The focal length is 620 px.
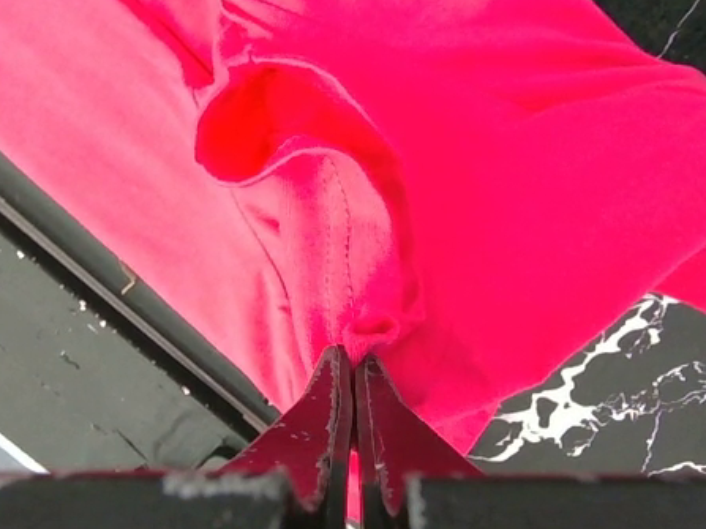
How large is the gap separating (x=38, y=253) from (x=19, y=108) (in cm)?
7.9

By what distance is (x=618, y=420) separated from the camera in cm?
29.4

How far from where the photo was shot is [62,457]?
374 mm

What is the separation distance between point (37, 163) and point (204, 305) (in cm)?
10.9

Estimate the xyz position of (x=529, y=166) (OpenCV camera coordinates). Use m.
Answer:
(0.058, -0.032, 0.202)

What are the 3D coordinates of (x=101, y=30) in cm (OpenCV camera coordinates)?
(-11.2, -10.5, 28.0)

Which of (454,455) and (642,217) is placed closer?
(454,455)

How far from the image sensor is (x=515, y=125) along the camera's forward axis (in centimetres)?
20.9

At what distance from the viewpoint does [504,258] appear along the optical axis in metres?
0.191

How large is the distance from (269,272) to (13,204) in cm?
14.8

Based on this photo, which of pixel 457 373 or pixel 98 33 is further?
pixel 98 33

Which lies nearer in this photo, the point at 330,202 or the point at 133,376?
the point at 330,202

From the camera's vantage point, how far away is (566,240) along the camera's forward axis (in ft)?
0.635

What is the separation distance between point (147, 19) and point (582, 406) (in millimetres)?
267

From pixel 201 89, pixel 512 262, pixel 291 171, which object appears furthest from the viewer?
pixel 201 89

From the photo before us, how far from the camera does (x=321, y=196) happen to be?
0.162m

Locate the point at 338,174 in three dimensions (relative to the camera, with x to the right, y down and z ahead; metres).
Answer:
(-0.004, -0.023, 0.159)

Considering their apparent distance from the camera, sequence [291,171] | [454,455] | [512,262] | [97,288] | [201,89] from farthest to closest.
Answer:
[97,288] → [201,89] → [512,262] → [291,171] → [454,455]

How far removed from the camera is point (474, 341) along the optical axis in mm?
181

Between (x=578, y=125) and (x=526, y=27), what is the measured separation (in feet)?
0.162

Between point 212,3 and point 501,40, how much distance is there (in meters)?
0.119

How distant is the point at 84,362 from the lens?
349mm

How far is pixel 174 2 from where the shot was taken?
267 millimetres
